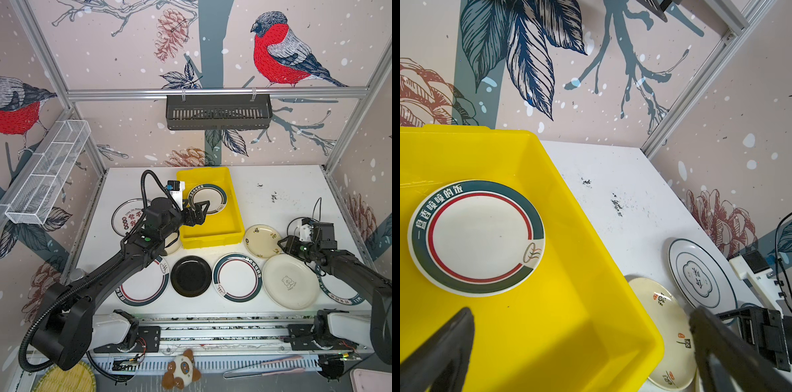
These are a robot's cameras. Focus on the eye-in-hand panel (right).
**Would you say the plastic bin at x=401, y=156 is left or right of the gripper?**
left

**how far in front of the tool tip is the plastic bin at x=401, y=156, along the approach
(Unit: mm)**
224

